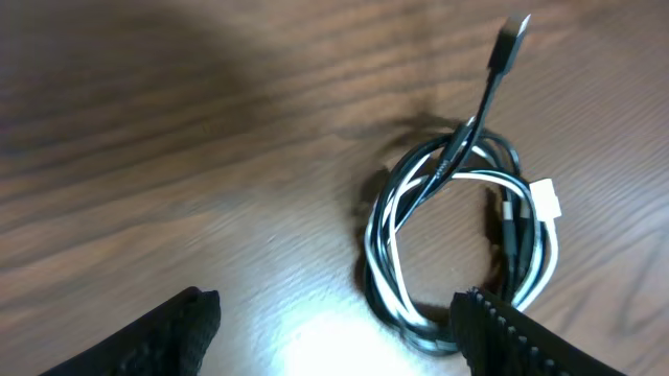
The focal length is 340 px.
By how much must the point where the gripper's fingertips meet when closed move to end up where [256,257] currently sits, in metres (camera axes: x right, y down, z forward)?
(-0.042, 0.004, 0.089)

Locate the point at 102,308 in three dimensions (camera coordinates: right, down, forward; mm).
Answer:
(-113, 58, 162)

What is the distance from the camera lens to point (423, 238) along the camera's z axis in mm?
215

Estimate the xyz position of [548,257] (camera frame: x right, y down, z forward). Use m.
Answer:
(0.150, 0.049, 0.238)

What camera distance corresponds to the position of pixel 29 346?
0.154m

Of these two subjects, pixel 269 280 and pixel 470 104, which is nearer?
pixel 269 280

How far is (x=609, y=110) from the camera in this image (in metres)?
0.265

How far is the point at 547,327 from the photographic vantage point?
24.4 cm

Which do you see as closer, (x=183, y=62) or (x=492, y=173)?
(x=183, y=62)

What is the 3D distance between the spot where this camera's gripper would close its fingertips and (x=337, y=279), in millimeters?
104

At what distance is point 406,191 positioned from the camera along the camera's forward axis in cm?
18.6

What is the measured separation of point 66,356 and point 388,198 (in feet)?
0.564

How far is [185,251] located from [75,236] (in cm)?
4.9

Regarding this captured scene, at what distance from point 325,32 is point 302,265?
0.442 ft

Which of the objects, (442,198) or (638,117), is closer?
(442,198)

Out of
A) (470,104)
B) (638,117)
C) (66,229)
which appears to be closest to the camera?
(66,229)

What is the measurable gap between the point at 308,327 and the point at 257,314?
3.0 centimetres

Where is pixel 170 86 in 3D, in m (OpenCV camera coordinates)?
(-0.085, -0.052, 0.172)

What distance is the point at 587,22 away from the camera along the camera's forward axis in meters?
0.259

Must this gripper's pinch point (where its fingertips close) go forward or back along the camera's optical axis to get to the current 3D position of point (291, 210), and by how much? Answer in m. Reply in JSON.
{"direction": "forward", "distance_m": 0.095}

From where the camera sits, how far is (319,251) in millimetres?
195

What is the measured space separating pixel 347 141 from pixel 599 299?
23.5 cm

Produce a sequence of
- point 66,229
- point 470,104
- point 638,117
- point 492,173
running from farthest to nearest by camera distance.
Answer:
point 638,117
point 470,104
point 492,173
point 66,229

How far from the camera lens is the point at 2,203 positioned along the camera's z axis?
151 mm

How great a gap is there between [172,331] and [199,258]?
10.3 cm

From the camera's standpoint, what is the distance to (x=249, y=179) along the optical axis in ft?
0.601

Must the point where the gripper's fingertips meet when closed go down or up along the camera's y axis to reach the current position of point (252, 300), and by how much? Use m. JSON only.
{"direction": "down", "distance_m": 0.027}
